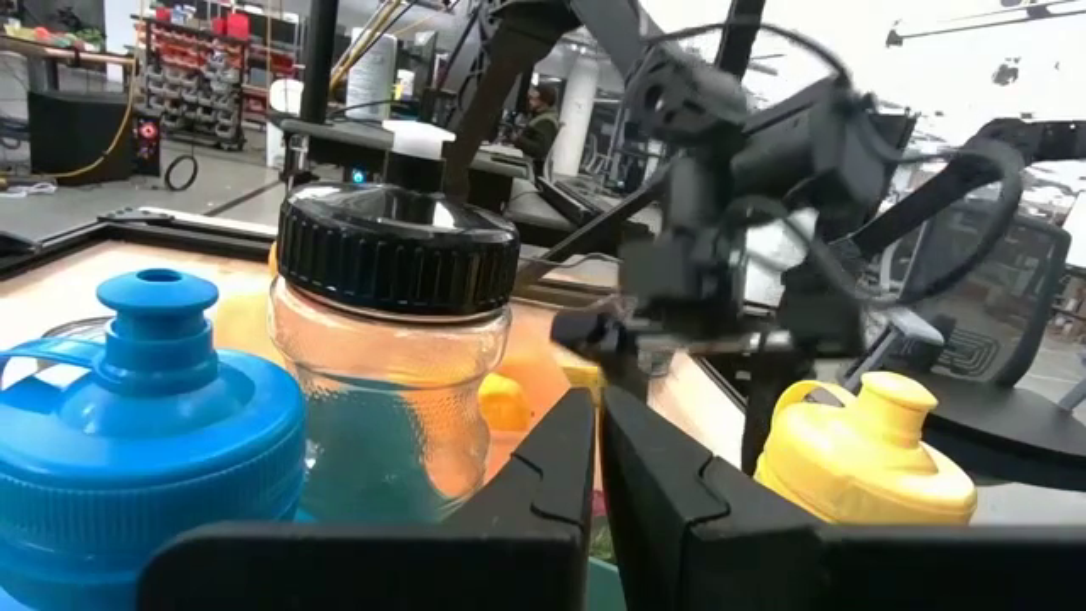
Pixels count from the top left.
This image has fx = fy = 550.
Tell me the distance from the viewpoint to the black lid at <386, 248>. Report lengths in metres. 0.132 m.
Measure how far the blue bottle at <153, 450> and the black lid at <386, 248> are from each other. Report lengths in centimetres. 6.4 cm.
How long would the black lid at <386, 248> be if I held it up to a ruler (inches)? 2.5 in.
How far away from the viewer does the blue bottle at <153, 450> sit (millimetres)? 86 mm.
